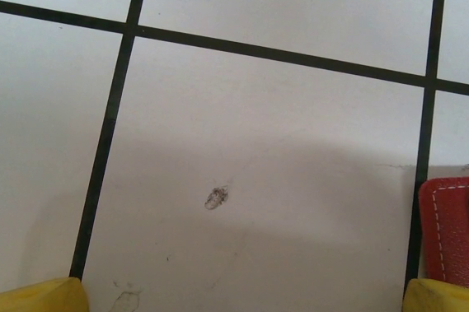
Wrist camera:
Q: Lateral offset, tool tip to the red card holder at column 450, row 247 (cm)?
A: right: 6.2 centimetres
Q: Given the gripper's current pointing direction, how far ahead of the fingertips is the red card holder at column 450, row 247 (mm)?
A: 9 millimetres
